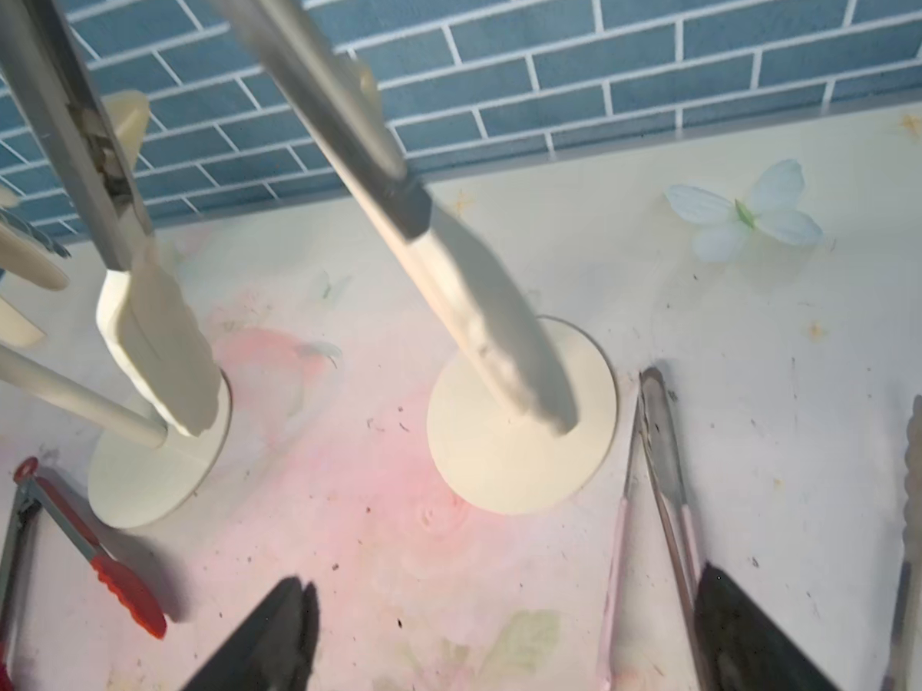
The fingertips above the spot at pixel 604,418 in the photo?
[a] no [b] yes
a
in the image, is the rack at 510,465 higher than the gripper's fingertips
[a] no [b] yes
b
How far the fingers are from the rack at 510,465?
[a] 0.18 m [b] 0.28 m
b
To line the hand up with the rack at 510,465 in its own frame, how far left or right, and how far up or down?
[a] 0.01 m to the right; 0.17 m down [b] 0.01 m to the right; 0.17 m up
a
